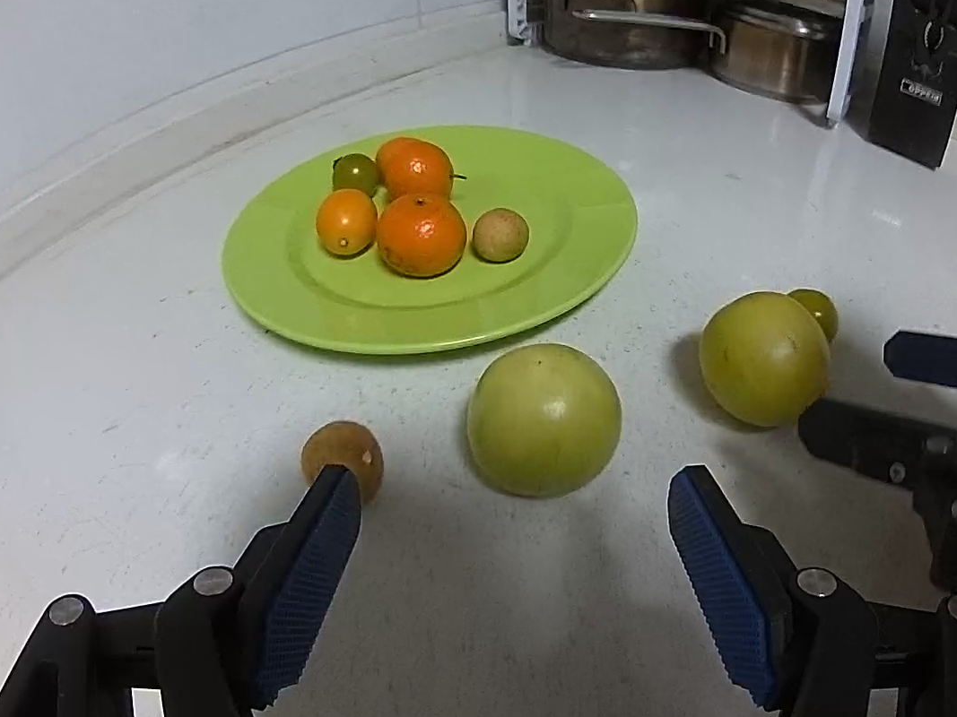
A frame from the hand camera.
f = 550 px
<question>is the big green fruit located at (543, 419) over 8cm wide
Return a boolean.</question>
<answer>False</answer>
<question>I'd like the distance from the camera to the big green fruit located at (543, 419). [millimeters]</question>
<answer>158mm.</answer>
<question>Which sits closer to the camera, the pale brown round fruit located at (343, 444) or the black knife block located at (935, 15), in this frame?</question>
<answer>The pale brown round fruit.</answer>
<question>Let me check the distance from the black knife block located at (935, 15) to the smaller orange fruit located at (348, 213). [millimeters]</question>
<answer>500mm.</answer>
